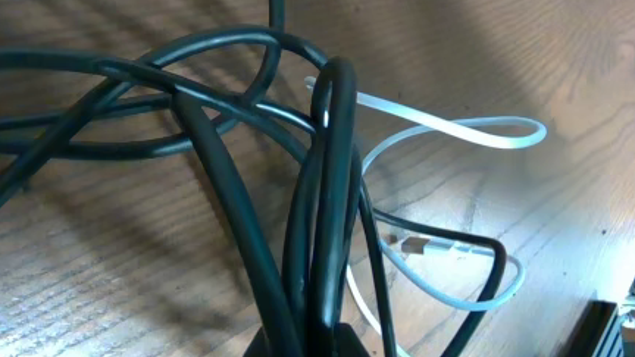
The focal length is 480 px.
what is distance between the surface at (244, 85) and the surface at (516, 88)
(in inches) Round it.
Approx. 10 inches

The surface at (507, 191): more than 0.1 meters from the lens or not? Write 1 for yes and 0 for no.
1

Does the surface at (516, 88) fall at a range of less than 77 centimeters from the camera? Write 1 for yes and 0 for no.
1

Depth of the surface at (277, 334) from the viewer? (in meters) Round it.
Approx. 0.07 meters

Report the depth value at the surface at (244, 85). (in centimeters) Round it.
Approx. 18 centimeters

